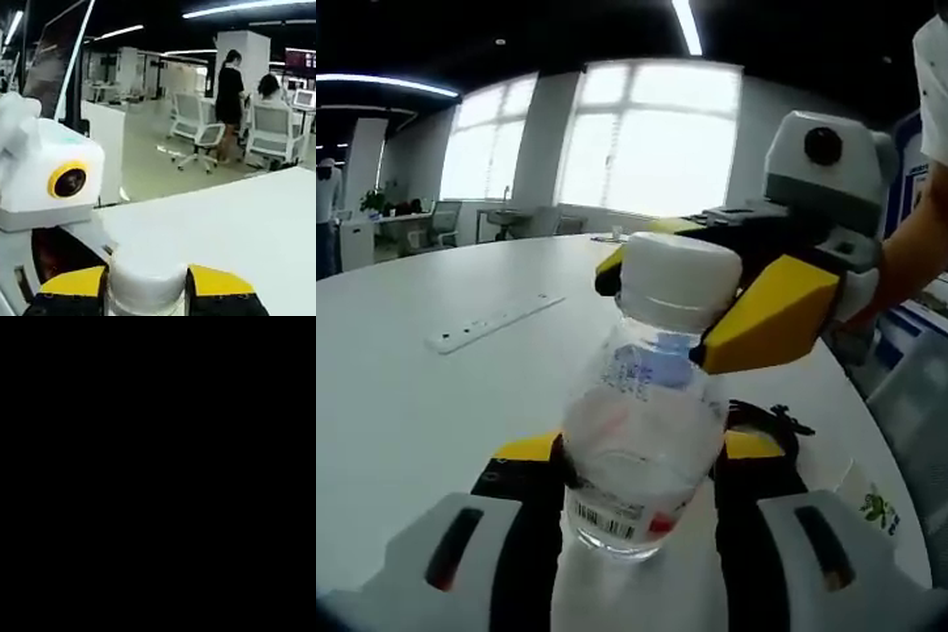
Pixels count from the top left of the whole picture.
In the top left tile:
Question: What's the camera depth reading for point (237,250)? Measure in metres. Roughly is fine.
Answer: 0.4

Question: What's the camera depth reading for the cap seen at (146,294)? Measure in metres. Roughly is fine.
Answer: 0.1

Question: What's the camera depth reading for point (245,251)? Measure in metres. Roughly is fine.
Answer: 0.4

